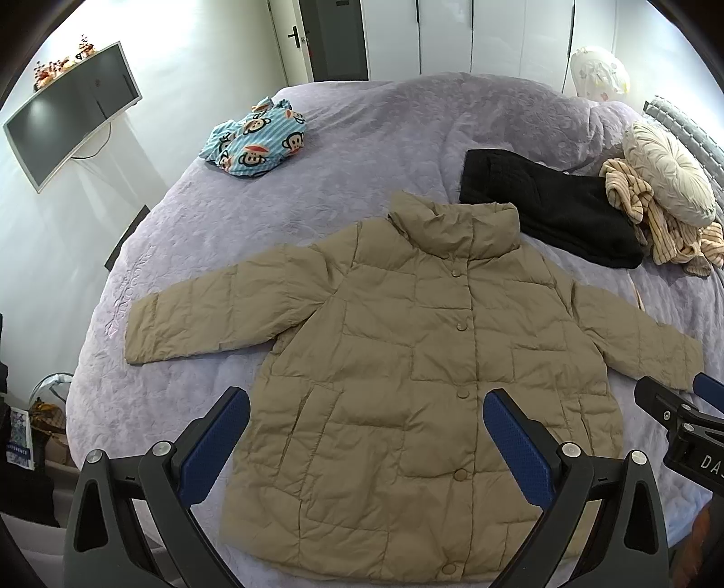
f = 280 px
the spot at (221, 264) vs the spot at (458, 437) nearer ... The spot at (458, 437)
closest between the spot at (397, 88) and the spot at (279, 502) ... The spot at (279, 502)
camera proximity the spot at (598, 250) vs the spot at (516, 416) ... The spot at (516, 416)
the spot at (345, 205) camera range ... 542 mm
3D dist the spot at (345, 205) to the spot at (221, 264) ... 273 mm
